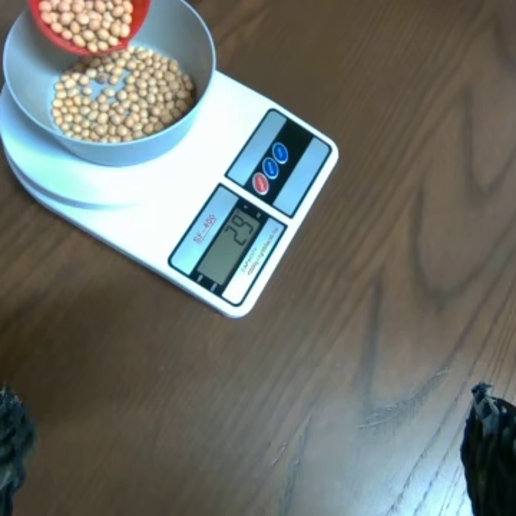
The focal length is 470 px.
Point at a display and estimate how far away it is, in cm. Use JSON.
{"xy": [237, 235], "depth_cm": 31.3}
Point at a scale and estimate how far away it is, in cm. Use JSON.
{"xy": [198, 209], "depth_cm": 31.1}
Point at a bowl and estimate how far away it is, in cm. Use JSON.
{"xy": [172, 33], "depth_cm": 30.8}
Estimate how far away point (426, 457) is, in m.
0.298
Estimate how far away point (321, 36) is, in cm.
40.0
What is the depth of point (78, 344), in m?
0.296
